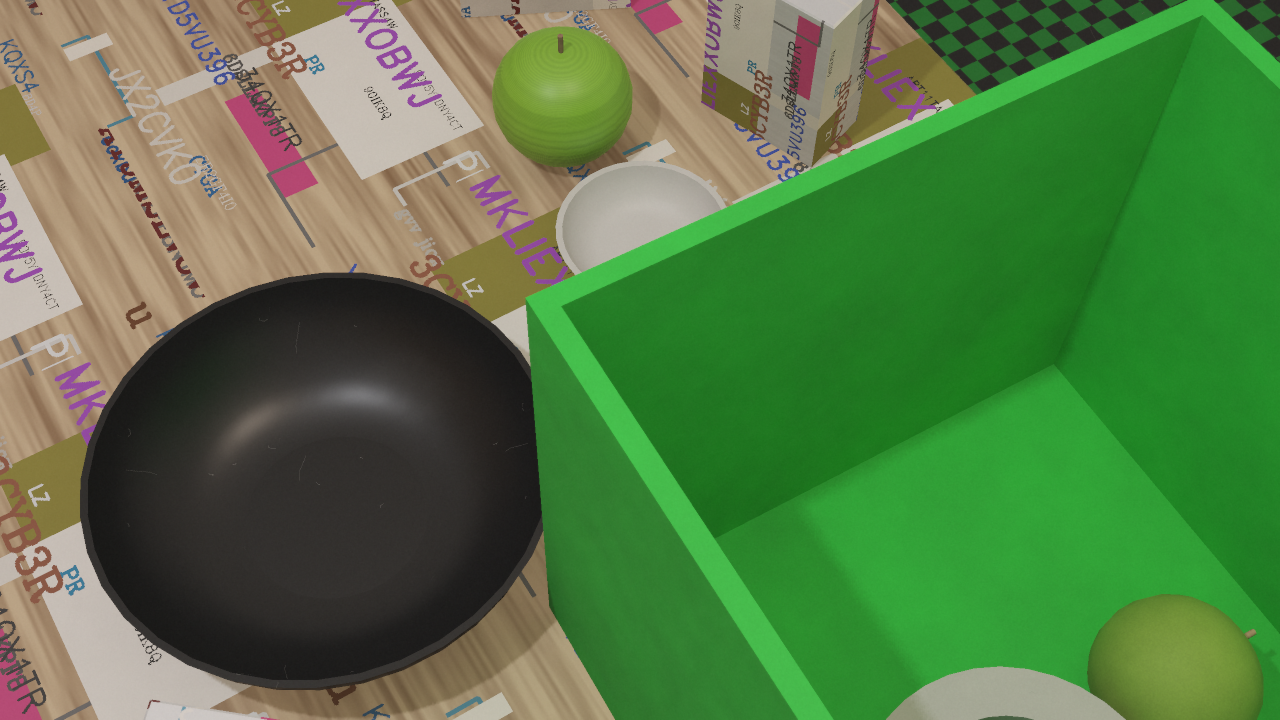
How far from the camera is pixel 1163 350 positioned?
643 millimetres

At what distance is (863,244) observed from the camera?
54.1 cm

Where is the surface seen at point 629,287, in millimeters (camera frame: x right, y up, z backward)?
(-3, 22, -484)

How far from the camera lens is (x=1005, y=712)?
584 mm

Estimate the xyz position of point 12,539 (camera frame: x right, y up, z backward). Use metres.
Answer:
(-0.262, -0.075, -0.672)

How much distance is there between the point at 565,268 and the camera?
2.466ft

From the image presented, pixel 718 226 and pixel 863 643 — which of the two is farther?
pixel 863 643

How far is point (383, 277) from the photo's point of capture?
0.688 meters

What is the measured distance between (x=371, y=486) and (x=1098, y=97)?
334 mm

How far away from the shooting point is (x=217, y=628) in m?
0.634

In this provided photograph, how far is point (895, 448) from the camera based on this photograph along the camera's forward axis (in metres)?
0.698

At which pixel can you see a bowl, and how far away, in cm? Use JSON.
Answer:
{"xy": [315, 481], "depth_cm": 68.4}

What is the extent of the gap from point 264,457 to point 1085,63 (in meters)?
0.373

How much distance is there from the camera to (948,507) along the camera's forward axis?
0.683 m

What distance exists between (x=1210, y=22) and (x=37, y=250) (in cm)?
52.2

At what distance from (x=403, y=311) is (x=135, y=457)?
0.413 ft

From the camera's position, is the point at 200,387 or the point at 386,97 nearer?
the point at 200,387

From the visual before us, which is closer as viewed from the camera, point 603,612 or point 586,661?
point 603,612
